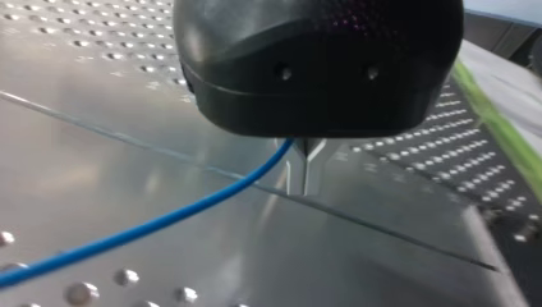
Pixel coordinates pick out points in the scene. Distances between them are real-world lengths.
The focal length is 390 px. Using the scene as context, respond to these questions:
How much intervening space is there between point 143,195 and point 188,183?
2.1 cm

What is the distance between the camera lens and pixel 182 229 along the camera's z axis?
15.3cm

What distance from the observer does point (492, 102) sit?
0.481 metres

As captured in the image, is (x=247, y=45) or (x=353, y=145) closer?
(x=247, y=45)

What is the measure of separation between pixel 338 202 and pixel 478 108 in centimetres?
31.5

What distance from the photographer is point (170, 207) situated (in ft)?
0.524

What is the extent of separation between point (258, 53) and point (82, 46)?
19.5cm

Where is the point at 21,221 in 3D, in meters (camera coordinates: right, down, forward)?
(-0.085, 0.019, 0.130)

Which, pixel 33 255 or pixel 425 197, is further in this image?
pixel 425 197

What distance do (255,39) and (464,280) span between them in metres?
0.175

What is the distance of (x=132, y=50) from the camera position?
0.814ft

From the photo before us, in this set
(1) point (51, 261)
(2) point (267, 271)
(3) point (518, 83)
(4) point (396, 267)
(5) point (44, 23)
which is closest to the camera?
(1) point (51, 261)

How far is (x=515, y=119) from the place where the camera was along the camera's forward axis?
1.523ft

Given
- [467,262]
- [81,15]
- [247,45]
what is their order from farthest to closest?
[81,15], [467,262], [247,45]

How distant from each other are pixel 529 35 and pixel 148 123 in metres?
0.909

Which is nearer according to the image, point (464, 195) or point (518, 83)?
point (464, 195)

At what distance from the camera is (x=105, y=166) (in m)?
0.163

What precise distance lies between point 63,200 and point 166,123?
7.3cm

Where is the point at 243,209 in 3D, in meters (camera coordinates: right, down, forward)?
(-0.014, 0.020, 0.175)

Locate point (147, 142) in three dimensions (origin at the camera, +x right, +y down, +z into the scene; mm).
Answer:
(-61, -11, 185)

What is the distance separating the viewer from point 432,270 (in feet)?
0.627

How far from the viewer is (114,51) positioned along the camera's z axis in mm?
238

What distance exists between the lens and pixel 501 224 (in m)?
0.242
